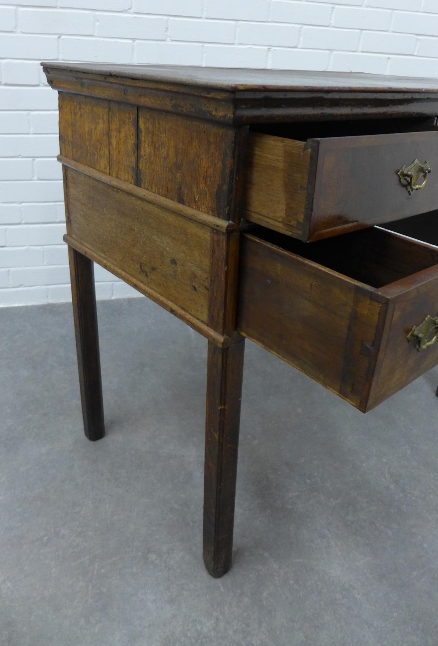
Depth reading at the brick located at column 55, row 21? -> 2.33 meters
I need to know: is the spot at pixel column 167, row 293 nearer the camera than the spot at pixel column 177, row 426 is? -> yep
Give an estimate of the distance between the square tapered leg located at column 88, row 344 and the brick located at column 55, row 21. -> 0.96 meters
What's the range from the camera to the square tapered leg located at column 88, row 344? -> 1.91 meters
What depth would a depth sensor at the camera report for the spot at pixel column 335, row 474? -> 1.92 meters
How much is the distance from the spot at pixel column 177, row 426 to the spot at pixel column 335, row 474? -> 0.39 meters
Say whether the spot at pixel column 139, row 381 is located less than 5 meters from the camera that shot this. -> yep
